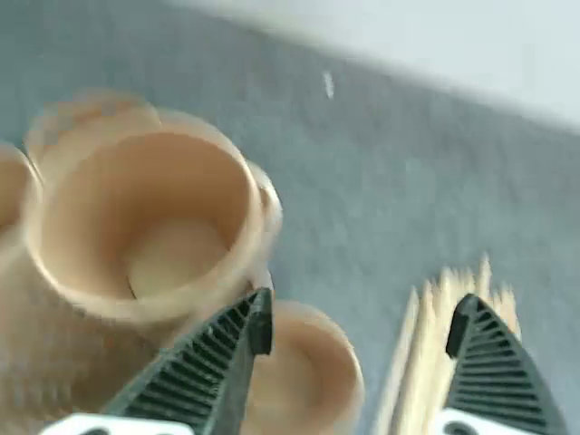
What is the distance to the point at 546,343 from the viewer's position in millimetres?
300

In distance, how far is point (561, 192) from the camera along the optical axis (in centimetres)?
35.0

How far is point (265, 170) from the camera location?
0.347 metres

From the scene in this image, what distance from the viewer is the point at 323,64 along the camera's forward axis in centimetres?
39.3

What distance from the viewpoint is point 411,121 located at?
372 mm

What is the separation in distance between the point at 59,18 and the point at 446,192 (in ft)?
1.346

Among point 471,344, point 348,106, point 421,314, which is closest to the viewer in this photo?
point 471,344

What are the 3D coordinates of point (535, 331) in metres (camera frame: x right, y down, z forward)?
(0.174, 0.084, 0.303)

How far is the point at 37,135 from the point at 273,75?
0.214 m

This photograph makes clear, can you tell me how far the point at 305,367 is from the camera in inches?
11.15

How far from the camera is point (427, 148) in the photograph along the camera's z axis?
362 mm

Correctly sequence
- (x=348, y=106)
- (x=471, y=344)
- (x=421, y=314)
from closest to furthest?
(x=471, y=344), (x=421, y=314), (x=348, y=106)

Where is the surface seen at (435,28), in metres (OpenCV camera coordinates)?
(0.118, -0.165, 0.357)

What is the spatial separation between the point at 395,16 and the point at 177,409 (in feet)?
1.212

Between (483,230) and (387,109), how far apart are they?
13.7 cm

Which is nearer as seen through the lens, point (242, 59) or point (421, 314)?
point (421, 314)

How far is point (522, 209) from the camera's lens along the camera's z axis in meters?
0.342

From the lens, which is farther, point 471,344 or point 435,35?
point 435,35

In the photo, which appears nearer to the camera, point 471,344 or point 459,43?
point 471,344

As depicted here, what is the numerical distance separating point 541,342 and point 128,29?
0.456m

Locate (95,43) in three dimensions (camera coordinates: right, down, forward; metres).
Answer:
(-0.198, -0.170, 0.398)

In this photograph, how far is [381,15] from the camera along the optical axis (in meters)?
0.365

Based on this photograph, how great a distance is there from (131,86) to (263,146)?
0.138m
